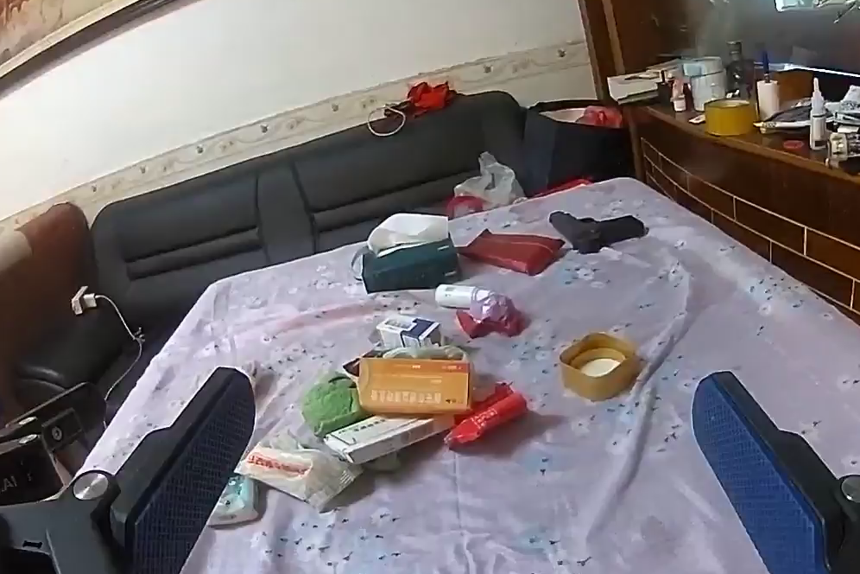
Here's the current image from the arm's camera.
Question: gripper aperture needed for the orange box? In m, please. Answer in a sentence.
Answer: I'd say 0.052 m.

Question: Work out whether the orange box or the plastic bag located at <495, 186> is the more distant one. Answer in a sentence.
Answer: The plastic bag is farther.

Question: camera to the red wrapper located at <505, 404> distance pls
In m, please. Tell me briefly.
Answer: Roughly 0.450 m.

